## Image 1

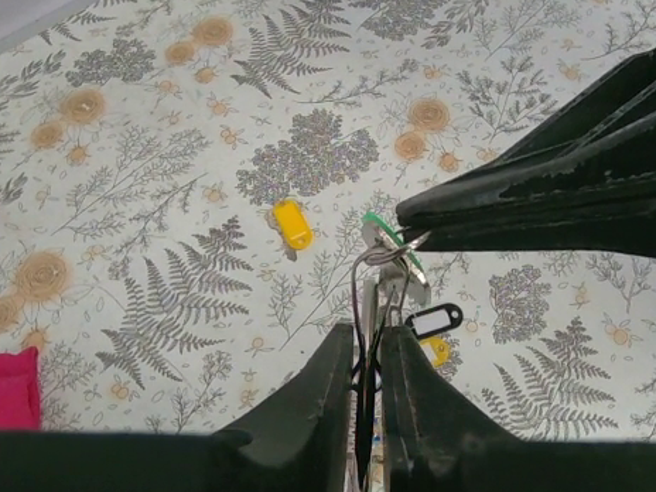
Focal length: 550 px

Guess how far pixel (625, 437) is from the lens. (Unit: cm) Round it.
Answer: 39 cm
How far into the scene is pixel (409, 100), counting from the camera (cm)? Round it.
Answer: 53 cm
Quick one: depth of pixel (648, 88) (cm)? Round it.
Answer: 12 cm
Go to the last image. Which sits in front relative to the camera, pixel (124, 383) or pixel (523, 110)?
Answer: pixel (124, 383)
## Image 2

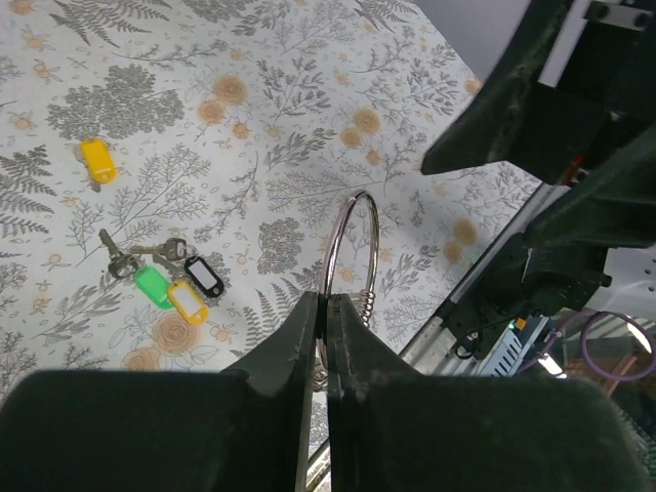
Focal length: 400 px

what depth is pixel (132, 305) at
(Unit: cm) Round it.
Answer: 38 cm
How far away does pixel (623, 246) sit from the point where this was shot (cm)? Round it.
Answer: 20 cm
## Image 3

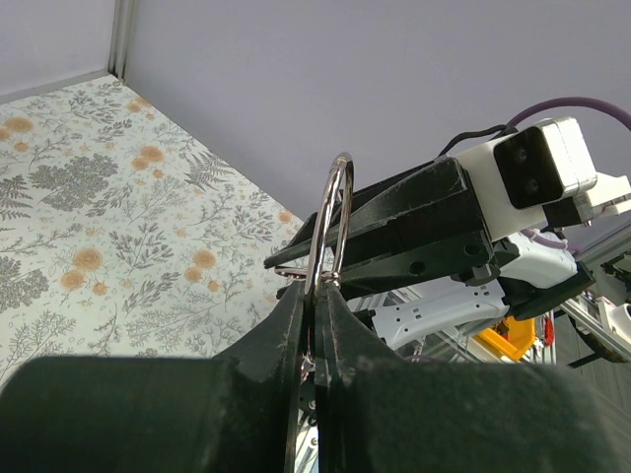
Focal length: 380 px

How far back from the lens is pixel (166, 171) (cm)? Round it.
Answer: 77 cm
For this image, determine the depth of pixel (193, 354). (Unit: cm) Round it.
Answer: 58 cm
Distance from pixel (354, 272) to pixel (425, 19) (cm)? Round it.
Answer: 56 cm
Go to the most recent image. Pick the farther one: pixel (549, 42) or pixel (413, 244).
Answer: pixel (549, 42)
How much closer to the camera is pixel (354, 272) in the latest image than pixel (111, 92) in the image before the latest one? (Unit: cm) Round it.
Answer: 20 cm
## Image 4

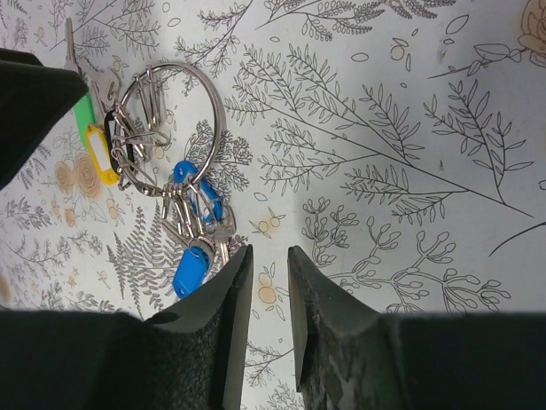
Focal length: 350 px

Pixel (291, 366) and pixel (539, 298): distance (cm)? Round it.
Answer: 14 cm
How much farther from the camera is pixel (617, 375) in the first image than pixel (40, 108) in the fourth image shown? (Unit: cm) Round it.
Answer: 24 cm
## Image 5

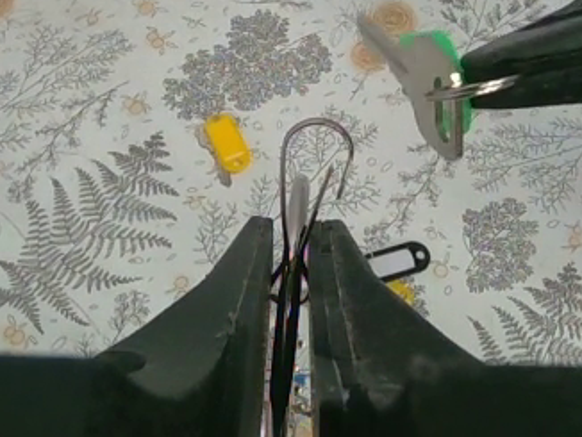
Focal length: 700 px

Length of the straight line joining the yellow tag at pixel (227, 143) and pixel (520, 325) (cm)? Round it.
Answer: 23 cm
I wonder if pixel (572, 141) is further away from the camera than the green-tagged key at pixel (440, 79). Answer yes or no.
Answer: yes
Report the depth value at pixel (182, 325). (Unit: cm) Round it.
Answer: 9 cm
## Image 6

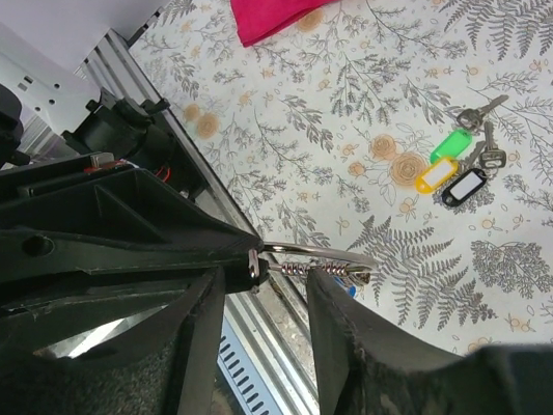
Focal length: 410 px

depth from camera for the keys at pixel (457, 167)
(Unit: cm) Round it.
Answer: 42 cm
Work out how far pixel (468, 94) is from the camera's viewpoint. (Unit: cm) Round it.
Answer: 44 cm
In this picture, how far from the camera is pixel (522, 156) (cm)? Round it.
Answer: 41 cm
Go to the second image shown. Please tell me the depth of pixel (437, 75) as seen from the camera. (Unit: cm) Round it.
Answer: 62 cm
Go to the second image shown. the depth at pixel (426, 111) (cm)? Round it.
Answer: 59 cm
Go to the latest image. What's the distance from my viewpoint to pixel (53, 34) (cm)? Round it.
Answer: 70 cm
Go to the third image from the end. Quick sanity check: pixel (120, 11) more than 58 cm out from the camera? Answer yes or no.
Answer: no
